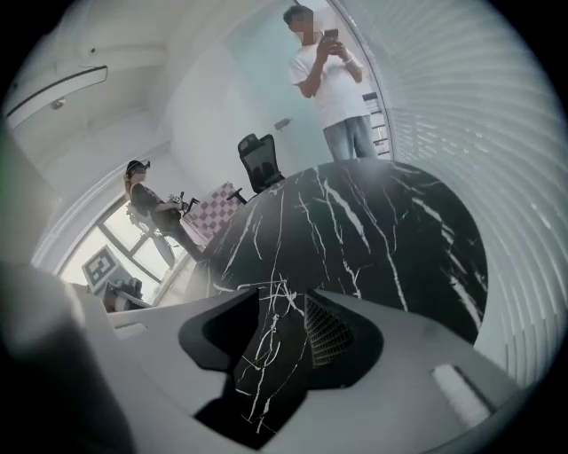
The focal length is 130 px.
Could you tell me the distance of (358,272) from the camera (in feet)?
0.602

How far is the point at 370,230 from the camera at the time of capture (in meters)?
0.225

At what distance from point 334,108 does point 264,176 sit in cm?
106.3

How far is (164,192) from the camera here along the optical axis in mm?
2210

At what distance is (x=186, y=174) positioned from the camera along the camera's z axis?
8.311ft

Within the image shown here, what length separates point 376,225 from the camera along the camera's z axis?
0.736 ft

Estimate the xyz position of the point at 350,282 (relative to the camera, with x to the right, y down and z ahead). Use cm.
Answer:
(10.3, 9.0, 18.0)

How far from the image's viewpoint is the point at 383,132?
126.2cm

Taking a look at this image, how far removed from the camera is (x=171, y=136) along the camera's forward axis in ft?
6.375

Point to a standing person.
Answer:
[328, 81]

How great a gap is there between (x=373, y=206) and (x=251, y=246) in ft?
1.079

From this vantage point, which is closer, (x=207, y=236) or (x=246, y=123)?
(x=207, y=236)

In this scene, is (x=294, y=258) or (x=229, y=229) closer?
(x=294, y=258)

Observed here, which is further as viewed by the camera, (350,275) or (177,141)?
(177,141)

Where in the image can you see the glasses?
(277,293)

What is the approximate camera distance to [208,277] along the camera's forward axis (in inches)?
14.42

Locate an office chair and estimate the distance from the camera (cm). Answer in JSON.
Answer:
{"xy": [259, 160], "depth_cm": 151.6}

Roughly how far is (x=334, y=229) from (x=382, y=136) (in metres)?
1.946

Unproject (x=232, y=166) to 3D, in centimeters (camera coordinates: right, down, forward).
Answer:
(-85.3, -97.9, 209.8)

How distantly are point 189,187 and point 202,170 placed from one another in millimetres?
657
